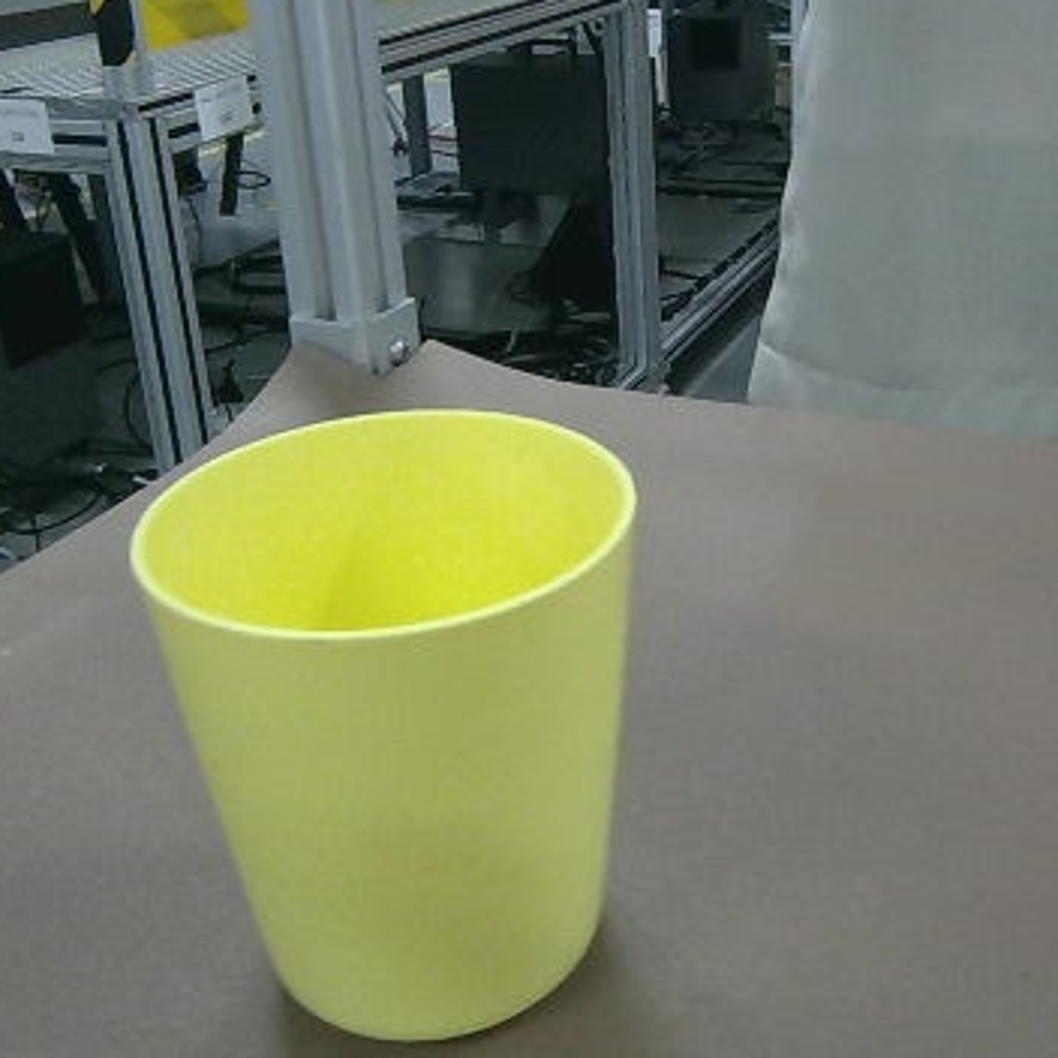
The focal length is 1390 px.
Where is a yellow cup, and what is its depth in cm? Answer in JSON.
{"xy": [389, 596], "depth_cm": 26.5}
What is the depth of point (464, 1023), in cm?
23.2
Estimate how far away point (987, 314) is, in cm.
104.8
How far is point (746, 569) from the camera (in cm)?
38.2
